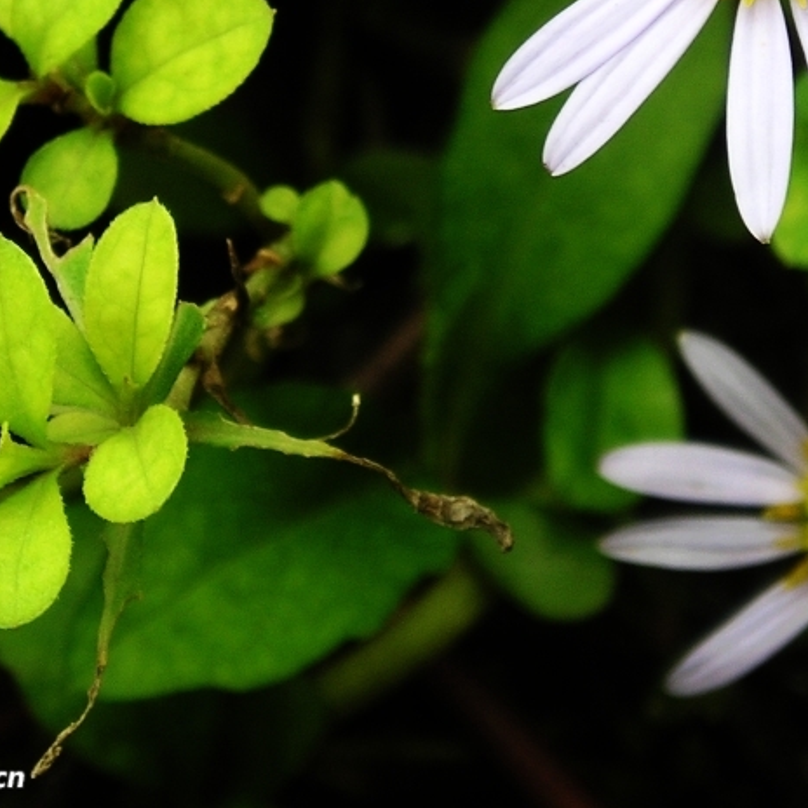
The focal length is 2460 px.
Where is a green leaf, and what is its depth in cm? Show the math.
Pixel: (237, 572)
Opposite edges: (16, 671), (397, 500)
Span in the image = √((397 - 16)² + (671 - 500)²) = 418 px
True span ≈ 2.0 cm
Depth = focal length × true span / span in the image = 2460 × 2.0 / 418 = 11.8 cm
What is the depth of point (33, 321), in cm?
9.6
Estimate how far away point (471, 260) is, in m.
0.131
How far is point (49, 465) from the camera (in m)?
0.101
